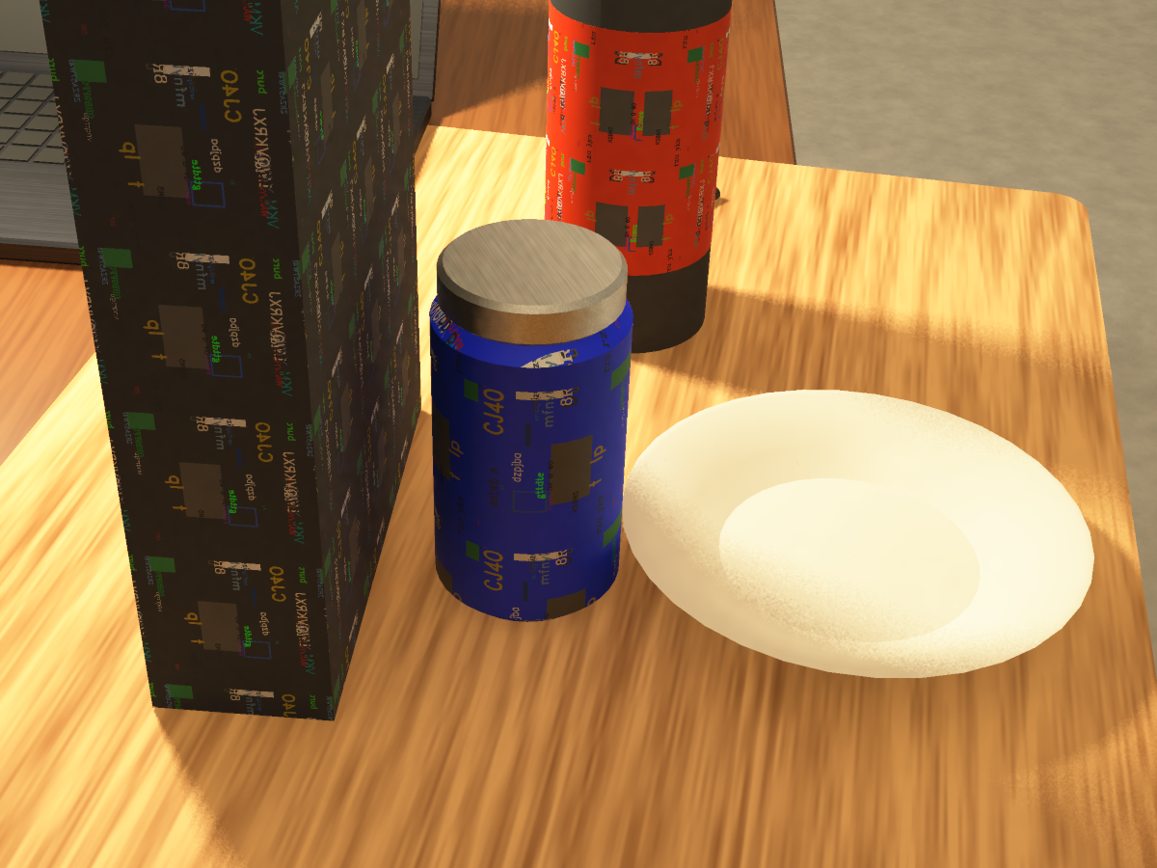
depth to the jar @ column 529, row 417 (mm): 528
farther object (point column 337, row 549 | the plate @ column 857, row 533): plate @ column 857, row 533
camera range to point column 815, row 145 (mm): 3150
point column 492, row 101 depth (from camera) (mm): 965
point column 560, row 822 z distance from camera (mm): 509
